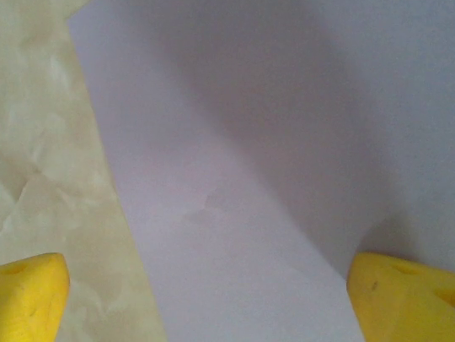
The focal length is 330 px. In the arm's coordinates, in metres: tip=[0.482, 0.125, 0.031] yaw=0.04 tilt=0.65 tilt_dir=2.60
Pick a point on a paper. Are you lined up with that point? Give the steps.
Paper: at (28, 189)
Spot straight below the gripper: (244, 245)
Error right in the image ≈ -0.123 m
Error up in the image ≈ 0.004 m
Image right, in the arm's axes = (cos(yaw), sin(yaw)) = (cos(0.04), sin(0.04)) = (0.999, 0.040)
Image up, in the arm's axes = (-sin(yaw), cos(yaw)) = (-0.040, 0.999)
Move = error right × image right + error up × image up = -0.123 × (0.999, 0.040) + 0.004 × (-0.040, 0.999) = (-0.123, -0.001) m
Goal = tip + move = (0.482, 0.125) + (-0.123, -0.001) = (0.359, 0.124) m
Distance to move = √((-0.123)² + (-0.001)²) = 0.123 m
Lined up (within 0.02 m)? 0.123 ≥ 0.02, so no
